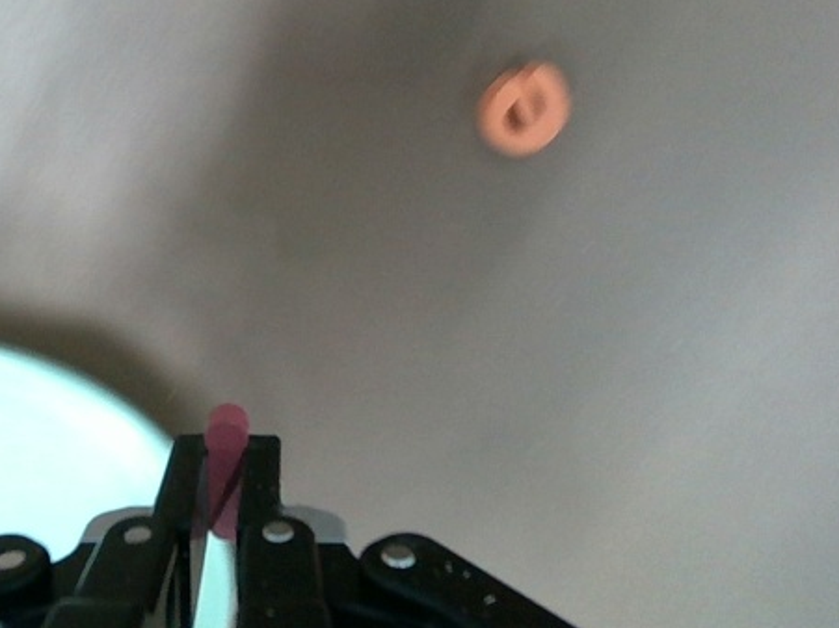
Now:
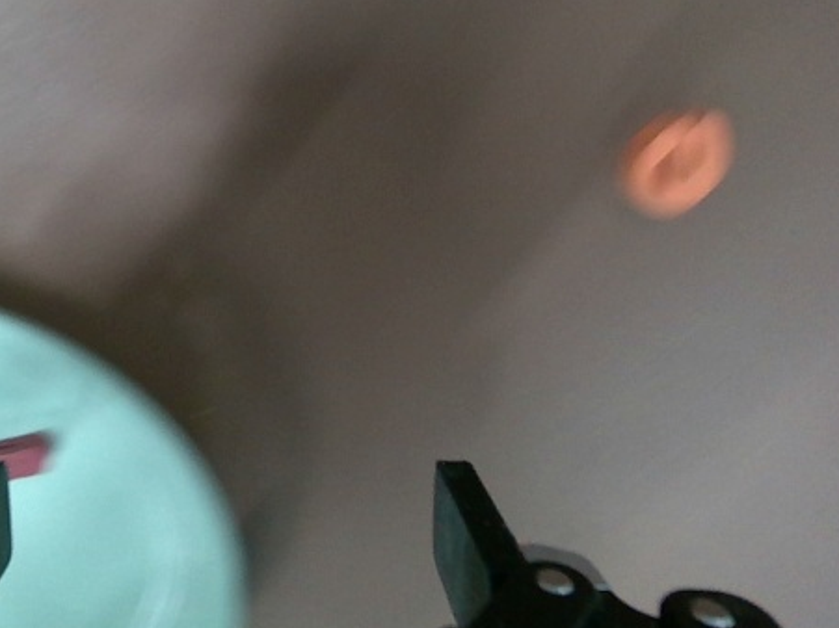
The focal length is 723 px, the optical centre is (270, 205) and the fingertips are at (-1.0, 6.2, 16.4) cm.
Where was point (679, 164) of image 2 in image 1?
[524, 112]
